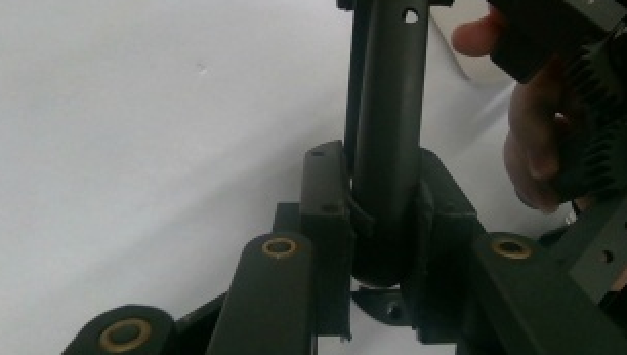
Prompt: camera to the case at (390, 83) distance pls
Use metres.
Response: 0.094 m

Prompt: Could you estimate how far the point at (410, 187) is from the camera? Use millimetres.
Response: 94 mm

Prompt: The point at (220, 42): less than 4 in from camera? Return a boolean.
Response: false

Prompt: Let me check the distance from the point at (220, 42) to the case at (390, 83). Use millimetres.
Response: 180 mm

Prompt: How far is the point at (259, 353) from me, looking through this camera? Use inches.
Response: 2.1 in

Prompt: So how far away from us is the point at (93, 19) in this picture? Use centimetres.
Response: 22.3 cm

